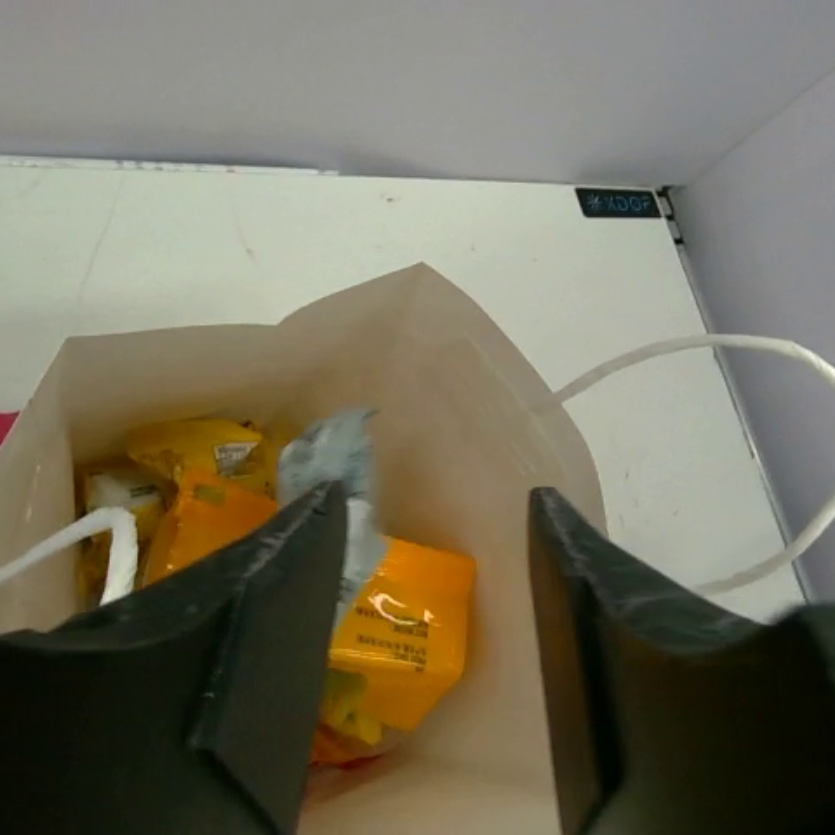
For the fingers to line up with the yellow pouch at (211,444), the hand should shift 10.8 centimetres left.
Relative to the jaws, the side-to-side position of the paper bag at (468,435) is 0.9 centimetres right.
